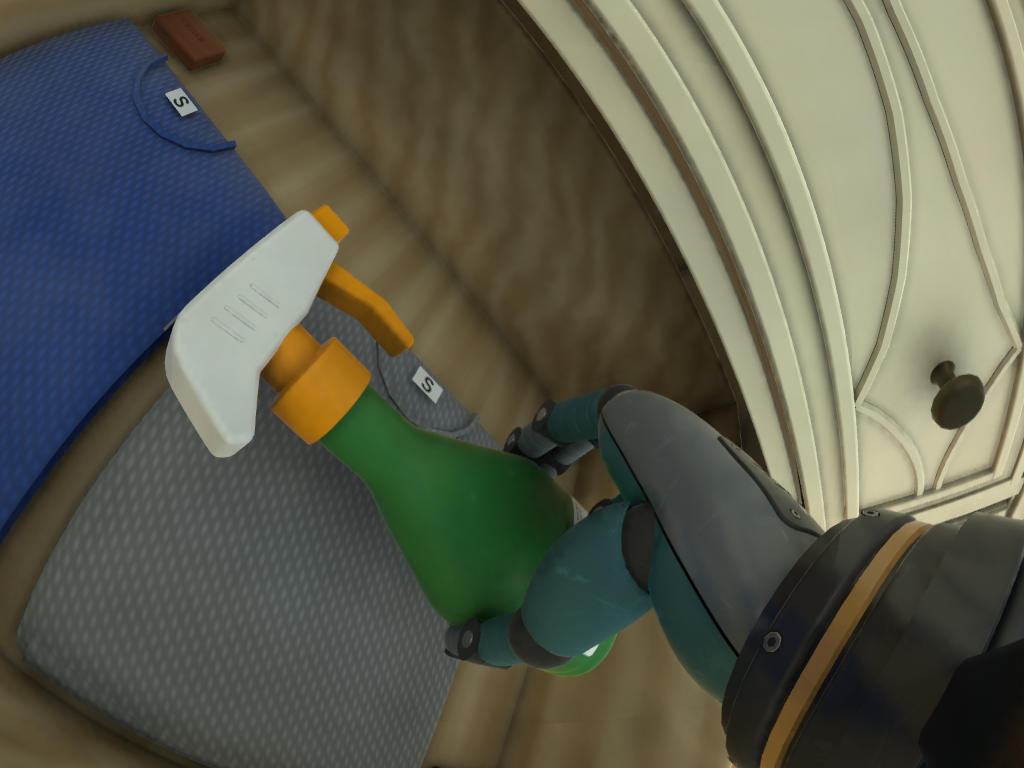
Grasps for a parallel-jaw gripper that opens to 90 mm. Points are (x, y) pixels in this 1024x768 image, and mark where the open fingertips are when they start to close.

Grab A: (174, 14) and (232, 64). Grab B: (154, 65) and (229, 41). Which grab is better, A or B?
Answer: B

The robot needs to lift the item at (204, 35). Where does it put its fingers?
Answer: [[150, 57], [216, 29]]

